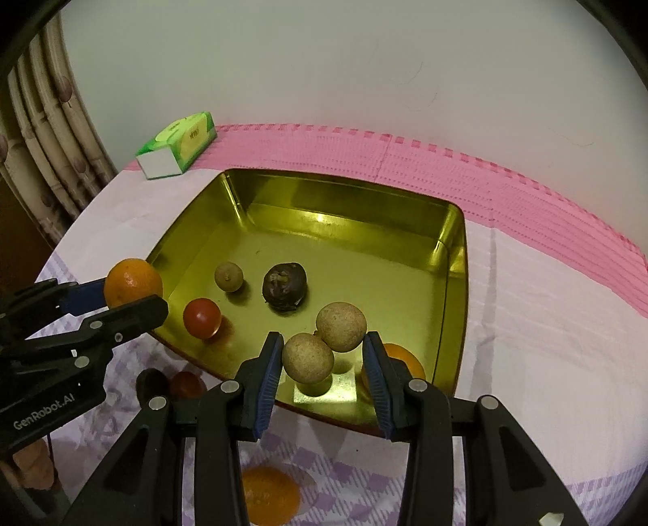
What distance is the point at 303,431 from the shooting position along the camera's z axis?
0.141 meters

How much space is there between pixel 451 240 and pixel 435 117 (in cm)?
22.9

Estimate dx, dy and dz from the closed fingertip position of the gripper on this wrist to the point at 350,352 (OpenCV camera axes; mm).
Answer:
(19, 19, 42)

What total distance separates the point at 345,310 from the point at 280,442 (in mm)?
105

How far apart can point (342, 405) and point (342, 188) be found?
0.577ft

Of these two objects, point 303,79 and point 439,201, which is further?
point 303,79

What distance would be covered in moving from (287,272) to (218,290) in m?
0.072

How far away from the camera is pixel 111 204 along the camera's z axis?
12.99 inches

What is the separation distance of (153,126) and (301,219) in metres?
0.625

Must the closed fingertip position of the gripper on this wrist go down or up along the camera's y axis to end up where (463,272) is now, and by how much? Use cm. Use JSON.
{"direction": "up", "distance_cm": 3.8}

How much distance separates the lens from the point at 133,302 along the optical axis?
0.104 m

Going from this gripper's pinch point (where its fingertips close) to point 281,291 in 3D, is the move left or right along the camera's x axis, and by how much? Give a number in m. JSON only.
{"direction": "left", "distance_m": 0.030}

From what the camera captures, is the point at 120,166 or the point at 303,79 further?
the point at 120,166

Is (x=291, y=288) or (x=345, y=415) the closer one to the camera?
(x=345, y=415)

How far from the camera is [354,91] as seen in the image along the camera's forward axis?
30.4cm

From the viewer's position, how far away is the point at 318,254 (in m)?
0.222

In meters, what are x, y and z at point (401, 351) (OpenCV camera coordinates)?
(0.047, 0.046, 0.138)

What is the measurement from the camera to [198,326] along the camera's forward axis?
0.165 m

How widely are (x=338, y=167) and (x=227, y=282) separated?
0.205 metres

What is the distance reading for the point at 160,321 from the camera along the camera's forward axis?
0.118 m

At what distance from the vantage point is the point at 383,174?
0.285m

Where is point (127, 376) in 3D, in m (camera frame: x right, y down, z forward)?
(-0.177, 0.093, 0.162)

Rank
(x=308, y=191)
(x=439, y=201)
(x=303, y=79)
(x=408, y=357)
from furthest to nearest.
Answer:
(x=303, y=79)
(x=308, y=191)
(x=439, y=201)
(x=408, y=357)

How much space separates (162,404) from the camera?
62 millimetres

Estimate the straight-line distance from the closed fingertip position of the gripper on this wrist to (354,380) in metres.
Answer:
0.051

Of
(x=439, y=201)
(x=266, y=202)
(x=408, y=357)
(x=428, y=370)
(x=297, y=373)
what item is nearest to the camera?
(x=297, y=373)

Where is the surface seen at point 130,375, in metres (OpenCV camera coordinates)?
(-0.173, 0.091, 0.162)
